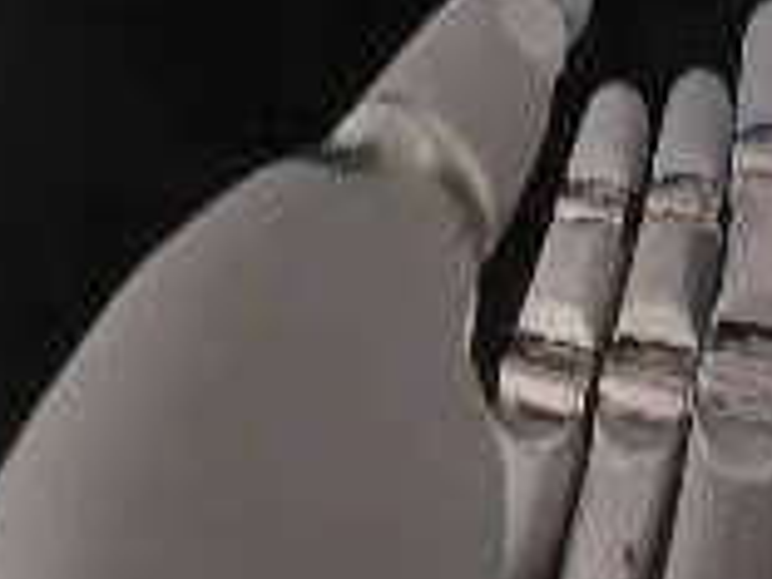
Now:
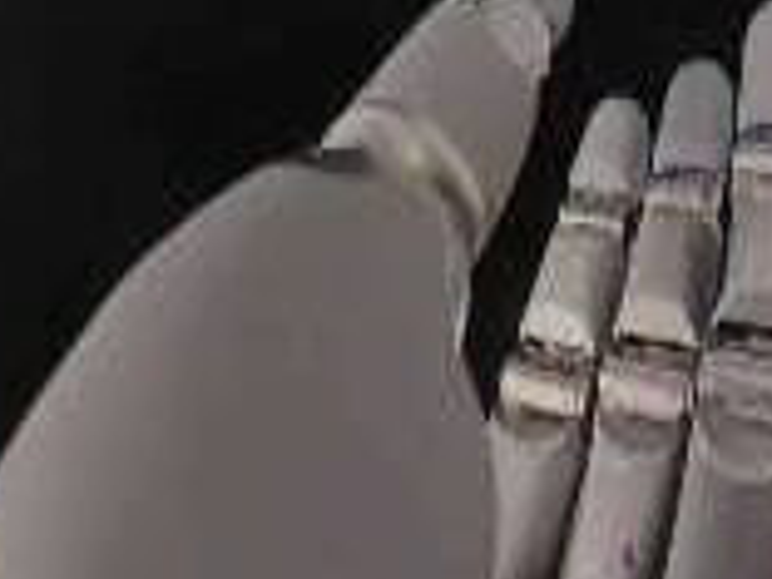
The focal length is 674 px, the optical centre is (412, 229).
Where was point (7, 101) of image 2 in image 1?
[4, 63]
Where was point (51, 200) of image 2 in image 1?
[53, 157]
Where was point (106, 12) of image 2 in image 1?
out of view
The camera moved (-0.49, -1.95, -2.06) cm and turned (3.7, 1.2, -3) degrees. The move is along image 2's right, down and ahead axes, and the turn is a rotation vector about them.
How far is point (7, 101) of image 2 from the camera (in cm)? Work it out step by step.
Same point in image 1: (4, 63)
Lens distortion: too large to triangulate
Depth: about 94.6 cm
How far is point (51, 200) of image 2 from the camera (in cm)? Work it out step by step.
Same point in image 1: (53, 157)
Lens distortion: too large to triangulate
Depth: about 88.5 cm
